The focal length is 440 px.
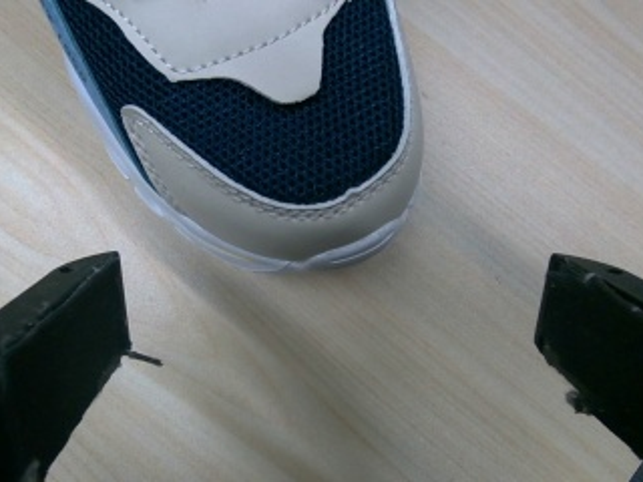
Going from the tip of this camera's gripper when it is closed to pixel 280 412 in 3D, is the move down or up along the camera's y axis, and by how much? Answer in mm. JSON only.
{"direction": "down", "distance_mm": 47}

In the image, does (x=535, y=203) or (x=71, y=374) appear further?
(x=535, y=203)

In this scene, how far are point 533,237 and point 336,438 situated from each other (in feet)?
0.299

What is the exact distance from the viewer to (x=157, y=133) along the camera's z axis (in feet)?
0.322

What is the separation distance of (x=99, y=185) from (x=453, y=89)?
12.4cm

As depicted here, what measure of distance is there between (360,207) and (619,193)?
0.107 m

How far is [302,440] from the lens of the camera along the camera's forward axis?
13.5cm

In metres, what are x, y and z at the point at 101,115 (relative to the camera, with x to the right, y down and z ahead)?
(-0.057, -0.033, 0.109)

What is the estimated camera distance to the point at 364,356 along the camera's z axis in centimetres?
14.0

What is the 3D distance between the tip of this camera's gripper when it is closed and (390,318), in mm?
40

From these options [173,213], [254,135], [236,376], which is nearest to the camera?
[254,135]

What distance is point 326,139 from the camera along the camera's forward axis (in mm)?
96

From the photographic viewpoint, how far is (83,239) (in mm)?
137

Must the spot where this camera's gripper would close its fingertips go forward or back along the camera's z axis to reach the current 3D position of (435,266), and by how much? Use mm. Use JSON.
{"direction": "forward", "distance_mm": 32}

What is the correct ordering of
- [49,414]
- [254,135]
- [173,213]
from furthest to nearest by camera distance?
[173,213] → [254,135] → [49,414]

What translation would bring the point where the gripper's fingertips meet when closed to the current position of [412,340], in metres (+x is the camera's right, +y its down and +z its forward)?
(0.028, 0.025, 0.029)

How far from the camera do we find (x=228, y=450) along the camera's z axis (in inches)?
5.25

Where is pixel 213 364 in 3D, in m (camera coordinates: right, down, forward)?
(-0.034, 0.039, 0.136)

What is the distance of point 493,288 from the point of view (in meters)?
0.146

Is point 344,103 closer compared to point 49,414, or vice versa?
point 49,414

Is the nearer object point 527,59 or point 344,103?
point 344,103

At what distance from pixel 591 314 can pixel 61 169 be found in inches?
5.96

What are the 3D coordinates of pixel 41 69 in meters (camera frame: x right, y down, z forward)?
(-0.096, -0.059, 0.143)

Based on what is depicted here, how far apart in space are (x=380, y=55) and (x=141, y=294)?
0.100m

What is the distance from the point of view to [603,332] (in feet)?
0.252

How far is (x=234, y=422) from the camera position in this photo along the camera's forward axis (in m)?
0.134

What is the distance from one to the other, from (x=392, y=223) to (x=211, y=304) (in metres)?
0.065
